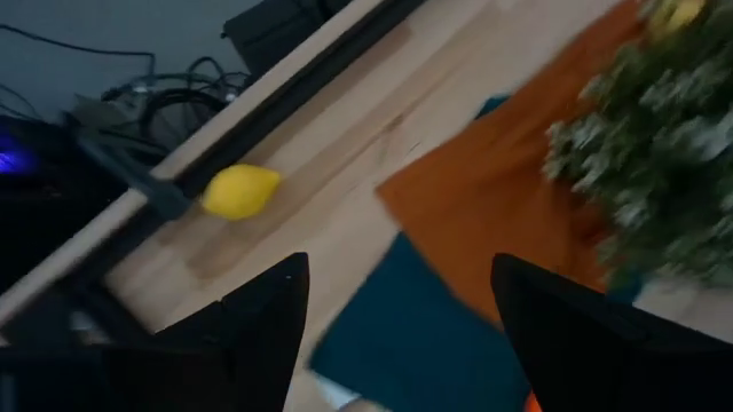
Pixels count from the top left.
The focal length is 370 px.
Operator: In gripper-forward terms, how far away is the dark frame rail at pixel <238, 139> from the tips?
A. 45 cm B. 21 cm
Robot: B
Operator: In the image from the wrist camera, what shift lines the gripper up on the dark frame rail at pixel <238, 139>?
A. 12 cm right, 1 cm up B. 12 cm left, 1 cm up
Robot: B
Operator: Say whether the arm needs to shift left or right to align with the yellow lemon at pixel <239, 191>.
A. right B. left
Robot: B
Operator: In the direction the gripper is pointing, how far off is the yellow lemon at pixel <239, 191>?
A. 34 cm B. 18 cm C. 66 cm D. 10 cm
Robot: B
